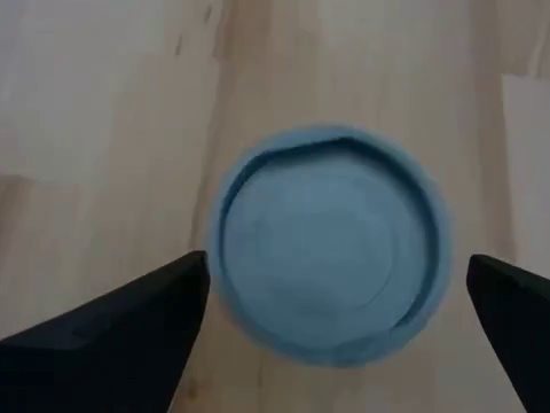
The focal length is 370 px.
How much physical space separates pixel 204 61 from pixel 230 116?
31 millimetres

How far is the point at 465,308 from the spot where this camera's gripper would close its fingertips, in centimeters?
7.2

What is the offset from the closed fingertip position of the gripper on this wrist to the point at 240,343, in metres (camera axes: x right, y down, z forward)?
(-0.034, 0.032, 0.034)

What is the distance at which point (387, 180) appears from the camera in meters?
0.104

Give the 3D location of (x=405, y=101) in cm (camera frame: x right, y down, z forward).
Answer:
(6.2, -5.0, 17.2)

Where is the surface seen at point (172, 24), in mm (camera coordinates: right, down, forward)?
(-48, -86, 182)

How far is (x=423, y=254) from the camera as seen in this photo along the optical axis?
9.9 cm

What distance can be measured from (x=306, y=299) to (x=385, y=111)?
111mm

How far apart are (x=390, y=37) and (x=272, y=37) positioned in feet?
0.194

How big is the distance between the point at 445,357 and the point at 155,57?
180 millimetres

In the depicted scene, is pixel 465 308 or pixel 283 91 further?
pixel 283 91

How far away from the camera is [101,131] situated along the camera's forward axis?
16.6cm

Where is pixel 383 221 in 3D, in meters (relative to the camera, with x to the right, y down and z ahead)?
(0.030, 0.004, 0.101)

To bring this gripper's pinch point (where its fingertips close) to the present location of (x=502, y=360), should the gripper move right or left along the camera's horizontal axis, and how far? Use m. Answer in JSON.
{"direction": "right", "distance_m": 0.036}

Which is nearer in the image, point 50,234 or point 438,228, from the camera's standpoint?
point 438,228

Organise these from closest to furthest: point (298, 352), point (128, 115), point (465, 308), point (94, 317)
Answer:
point (94, 317) → point (298, 352) → point (465, 308) → point (128, 115)

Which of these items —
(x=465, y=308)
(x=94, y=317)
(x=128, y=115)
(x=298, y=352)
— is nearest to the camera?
(x=94, y=317)

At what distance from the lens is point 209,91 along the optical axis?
0.564ft

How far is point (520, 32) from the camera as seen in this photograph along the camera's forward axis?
0.185m

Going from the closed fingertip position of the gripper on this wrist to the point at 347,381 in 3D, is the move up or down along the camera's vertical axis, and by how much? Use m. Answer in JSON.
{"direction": "down", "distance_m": 0.046}

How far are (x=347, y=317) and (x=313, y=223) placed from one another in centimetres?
2.6

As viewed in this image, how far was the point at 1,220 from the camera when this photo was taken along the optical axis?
15.5 centimetres

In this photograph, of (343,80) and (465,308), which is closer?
(465,308)

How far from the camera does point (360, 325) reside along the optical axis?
0.093m

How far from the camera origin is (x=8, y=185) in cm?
15.9

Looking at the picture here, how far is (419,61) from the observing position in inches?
7.02

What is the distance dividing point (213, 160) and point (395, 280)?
9.6cm
